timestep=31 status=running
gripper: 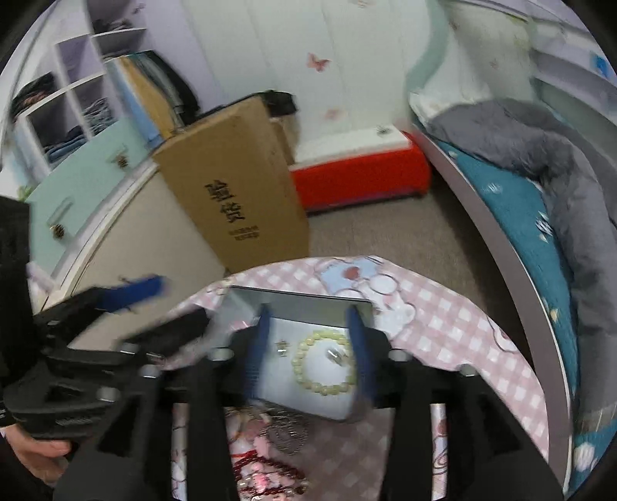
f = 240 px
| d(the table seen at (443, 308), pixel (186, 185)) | 99 centimeters |
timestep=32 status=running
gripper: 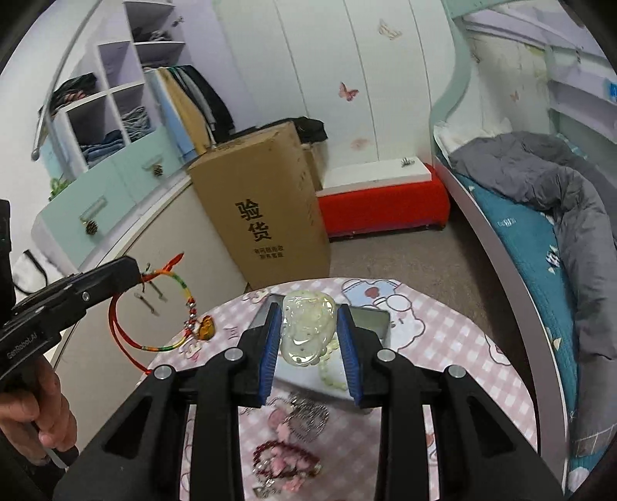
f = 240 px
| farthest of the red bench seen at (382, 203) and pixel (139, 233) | The red bench seen at (382, 203) |
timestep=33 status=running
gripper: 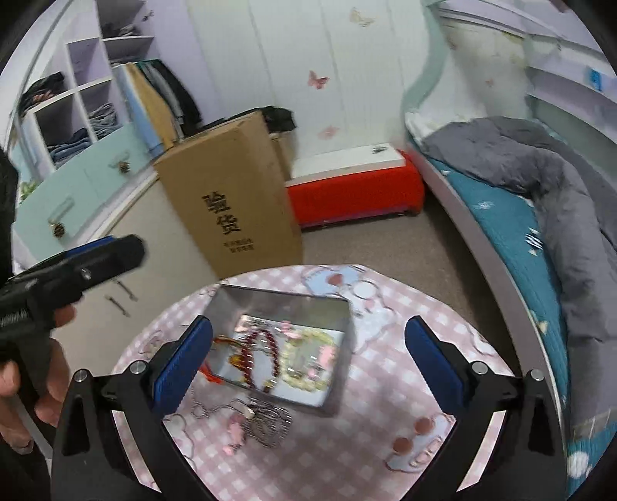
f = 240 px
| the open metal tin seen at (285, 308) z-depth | 23 centimeters |
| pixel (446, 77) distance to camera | 102 centimeters |
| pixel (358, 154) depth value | 134 centimeters |
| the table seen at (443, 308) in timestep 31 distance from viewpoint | 21 centimeters |
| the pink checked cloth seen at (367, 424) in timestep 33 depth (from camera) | 17 centimeters |
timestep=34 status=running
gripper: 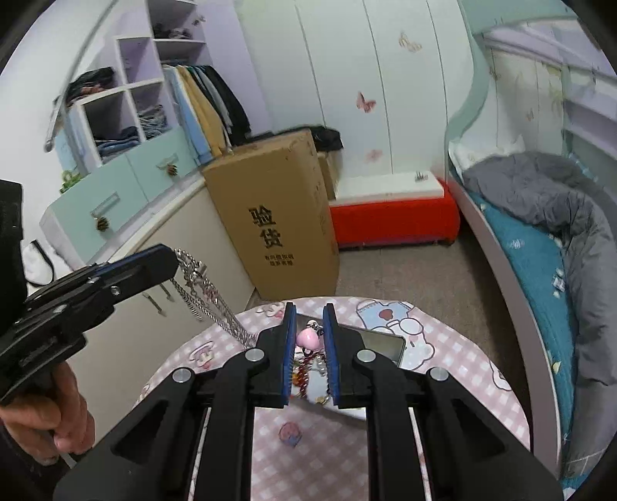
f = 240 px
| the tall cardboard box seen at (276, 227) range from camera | 104 centimeters |
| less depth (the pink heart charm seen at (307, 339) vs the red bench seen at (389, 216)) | The pink heart charm |
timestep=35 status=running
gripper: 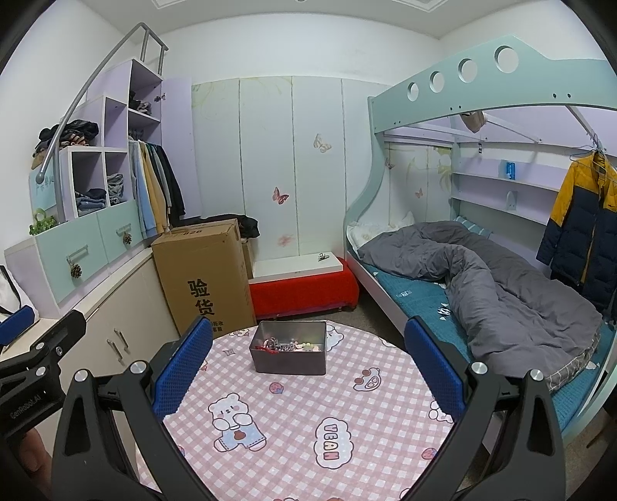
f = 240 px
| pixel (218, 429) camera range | 30 centimeters |
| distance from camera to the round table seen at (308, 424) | 32 centimeters |
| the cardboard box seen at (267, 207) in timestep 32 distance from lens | 99 centimeters |
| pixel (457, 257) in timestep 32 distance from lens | 116 centimeters |
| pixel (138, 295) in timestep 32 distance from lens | 65 centimeters |
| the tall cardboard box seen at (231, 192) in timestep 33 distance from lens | 90 centimeters |
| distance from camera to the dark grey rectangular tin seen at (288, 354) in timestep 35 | 41 centimeters |
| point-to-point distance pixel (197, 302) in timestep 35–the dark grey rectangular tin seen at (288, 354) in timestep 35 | 94 centimeters |
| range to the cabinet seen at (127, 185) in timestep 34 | 68 centimeters |
